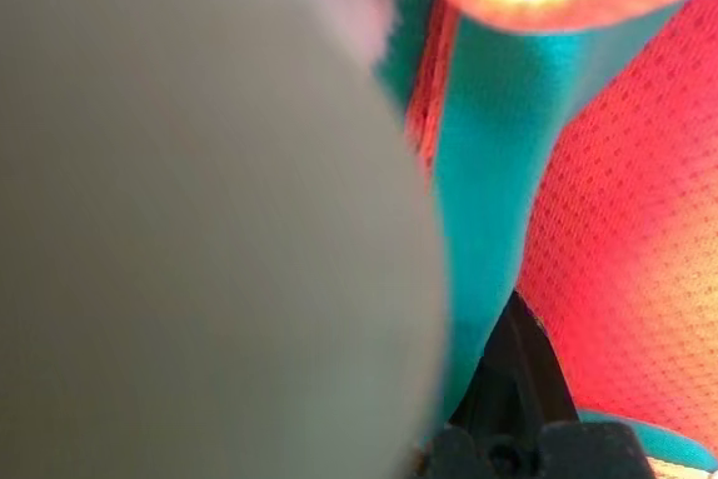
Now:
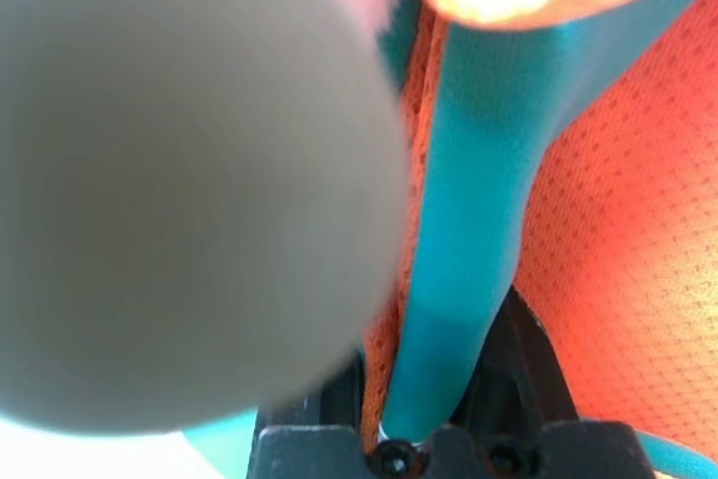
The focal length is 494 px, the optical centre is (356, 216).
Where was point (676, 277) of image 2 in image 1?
[667, 267]
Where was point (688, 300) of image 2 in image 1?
[679, 290]
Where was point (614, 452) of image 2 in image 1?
on the gripper
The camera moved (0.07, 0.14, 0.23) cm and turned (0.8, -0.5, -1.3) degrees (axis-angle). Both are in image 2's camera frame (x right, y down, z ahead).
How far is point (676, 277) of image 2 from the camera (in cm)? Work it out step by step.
In image 1: (667, 267)
Lens distortion: small
Without the rotation = (667, 267) rotated by (-0.8, 0.5, 1.3) degrees = (672, 281)
Parallax in x = 672 - 676 = -4 px, too small to triangulate
Estimated depth ~ 10.7 cm
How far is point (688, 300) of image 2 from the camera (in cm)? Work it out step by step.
In image 1: (679, 290)
Lens distortion: small
Without the rotation = (679, 290) rotated by (-0.8, 0.5, 1.3) degrees = (684, 305)
Parallax in y = 305 - 300 = 5 px, too small to triangulate
Estimated depth ~ 10.7 cm
